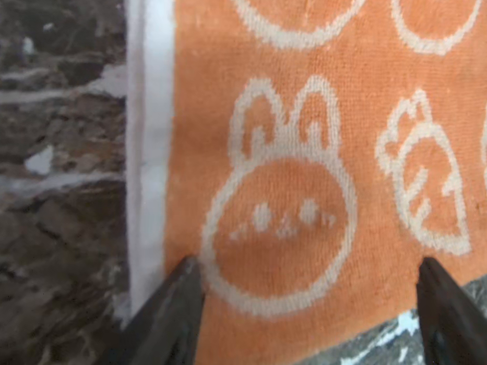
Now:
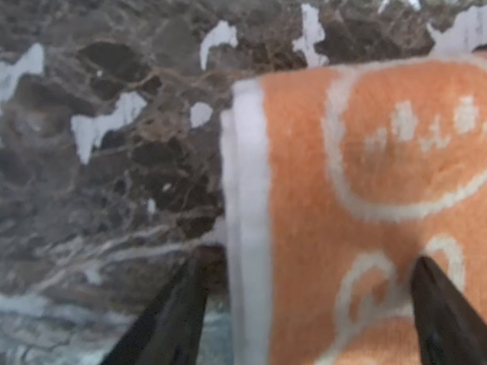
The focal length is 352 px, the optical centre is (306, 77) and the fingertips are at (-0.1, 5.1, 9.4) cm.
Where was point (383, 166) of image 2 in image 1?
out of view
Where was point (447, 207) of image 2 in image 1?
[319, 44]
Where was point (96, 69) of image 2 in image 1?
out of view
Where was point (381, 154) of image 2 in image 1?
out of view
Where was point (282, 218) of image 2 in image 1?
[186, 2]
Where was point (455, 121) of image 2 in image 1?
out of view
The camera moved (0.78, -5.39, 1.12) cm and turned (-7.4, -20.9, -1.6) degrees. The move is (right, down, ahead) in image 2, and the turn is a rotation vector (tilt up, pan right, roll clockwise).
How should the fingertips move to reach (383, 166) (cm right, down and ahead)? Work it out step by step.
Same point in image 1: out of view, so can't triangulate
Depth by eye: about 7.9 cm
Right of the camera = (x - centre x) * depth / focal length = (383 - 306) * 7.9 / 352 = 1.7 cm
Down from the camera = (y - centre y) * depth / focal length = (166 - 77) * 7.9 / 352 = 2.0 cm
Offset = (right, down, depth) - fingertips = (1.7, 2.0, 7.9) - (-0.1, 5.1, 9.4) = (1.8, -3.1, -1.5) cm
Would the fingertips close on that exact spot? no
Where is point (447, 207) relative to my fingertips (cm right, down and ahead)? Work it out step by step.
Same point in image 1: (319, 44)
Lens distortion: small
Corrected for the turn = (319, 44) rotated by (7.4, 20.9, 1.6) degrees = (459, -6)
Shift in y = -6 - 207 = -213 px
Pixels from centre = -6 - 77 = -83 px
Depth = (focal length * move down - pixels from centre * move ahead) / shift = (352 * (-5.39) - (-83) * 1.12) / (-213) = (-1897.28 - (-92.96)) / (-213) = -1804.32 / (-213) = 8.5 cm
Right of the camera: about 3.4 cm
Down from the camera: about 2.9 cm
Offset = (right, down, depth) - fingertips = (3.4, 2.9, 8.5) - (-0.1, 5.1, 9.4) = (3.5, -2.2, -0.9) cm
Would the fingertips close on that exact spot? no
